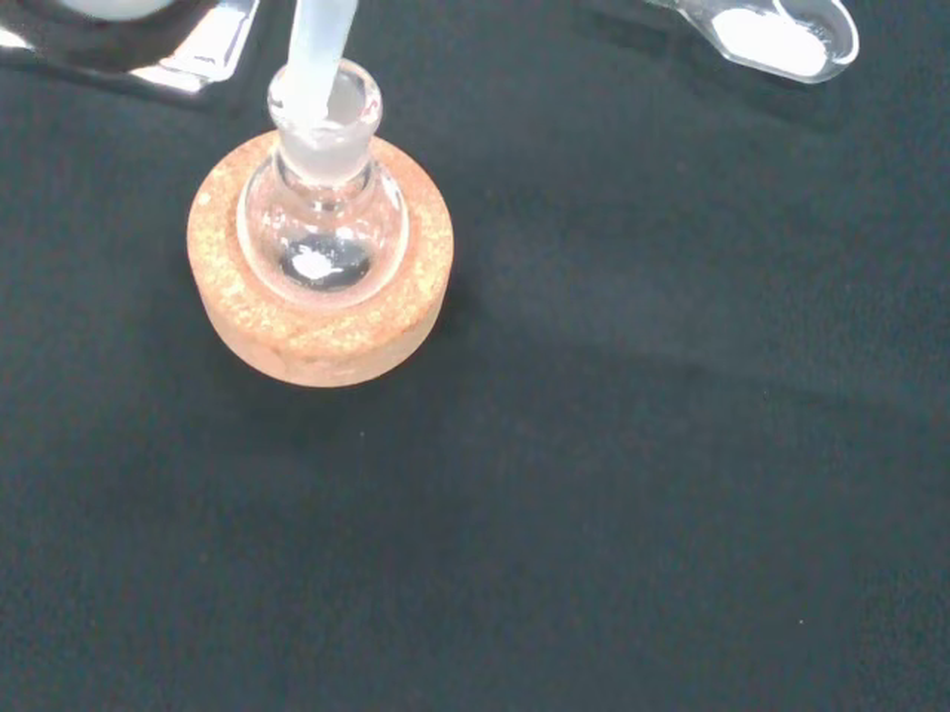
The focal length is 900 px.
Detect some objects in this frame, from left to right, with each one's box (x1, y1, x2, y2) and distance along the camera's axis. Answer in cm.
- clear plastic tray: [0, 0, 261, 99], 31.9 cm
- cork ring stand: [187, 132, 453, 387], 25.7 cm
- clear glass vessel: [236, 59, 408, 310], 25.1 cm
- white plastic funnel: [284, 0, 358, 125], 19.0 cm
- clear glass vessel: [646, 0, 859, 85], 36.1 cm

